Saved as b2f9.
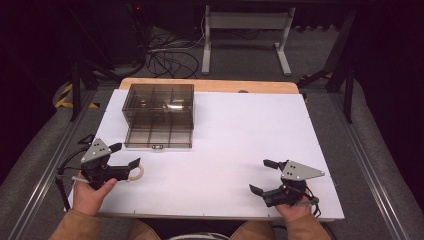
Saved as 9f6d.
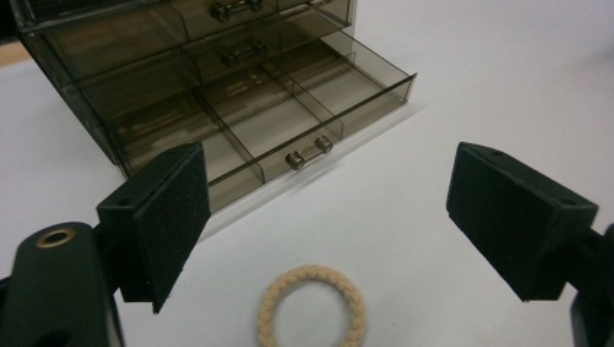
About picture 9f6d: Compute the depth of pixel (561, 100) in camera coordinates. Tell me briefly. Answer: Around 28.2 centimetres.
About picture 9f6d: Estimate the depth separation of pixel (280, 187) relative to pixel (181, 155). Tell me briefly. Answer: 13.4 centimetres.
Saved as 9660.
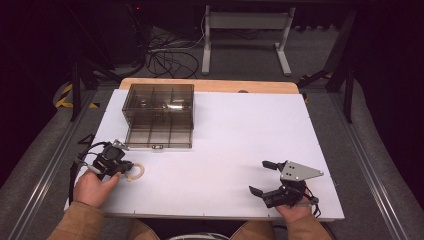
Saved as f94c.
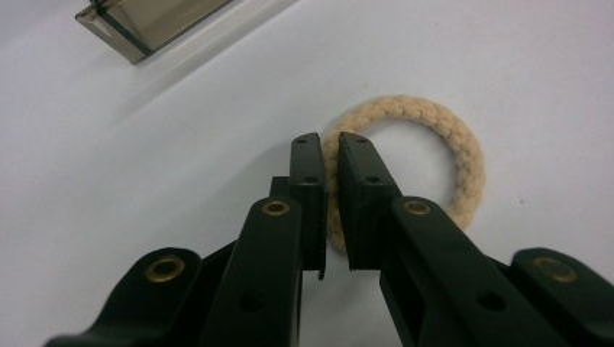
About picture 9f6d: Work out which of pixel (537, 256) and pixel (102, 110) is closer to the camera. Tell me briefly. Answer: Pixel (537, 256) sits closer.
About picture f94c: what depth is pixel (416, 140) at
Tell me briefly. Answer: I'd estimate 11.2 centimetres.
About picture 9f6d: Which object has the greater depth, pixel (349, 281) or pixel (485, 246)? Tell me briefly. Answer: Pixel (349, 281) is further.
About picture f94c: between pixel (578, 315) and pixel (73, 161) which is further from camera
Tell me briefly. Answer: Pixel (73, 161) is the more distant one.
